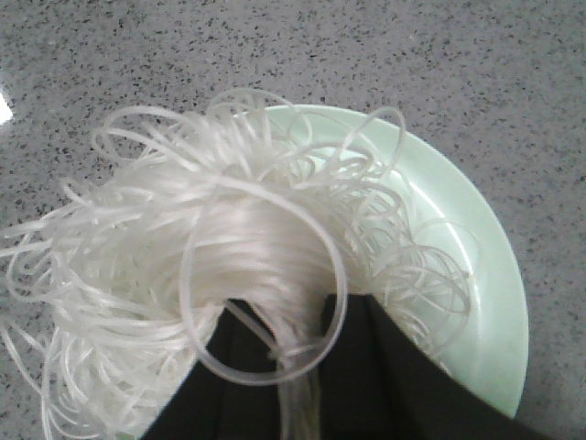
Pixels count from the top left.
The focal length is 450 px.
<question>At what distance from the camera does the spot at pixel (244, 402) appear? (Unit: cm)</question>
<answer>7.3 centimetres.</answer>
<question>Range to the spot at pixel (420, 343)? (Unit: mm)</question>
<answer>193 millimetres.</answer>
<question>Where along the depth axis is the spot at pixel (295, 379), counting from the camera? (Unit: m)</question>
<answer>0.091 metres.</answer>
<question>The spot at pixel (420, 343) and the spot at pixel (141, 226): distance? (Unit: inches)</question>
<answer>5.0 inches.</answer>
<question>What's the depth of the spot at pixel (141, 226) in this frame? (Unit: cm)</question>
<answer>13.1 centimetres.</answer>
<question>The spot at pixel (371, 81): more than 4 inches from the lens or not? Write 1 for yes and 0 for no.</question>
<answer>1</answer>
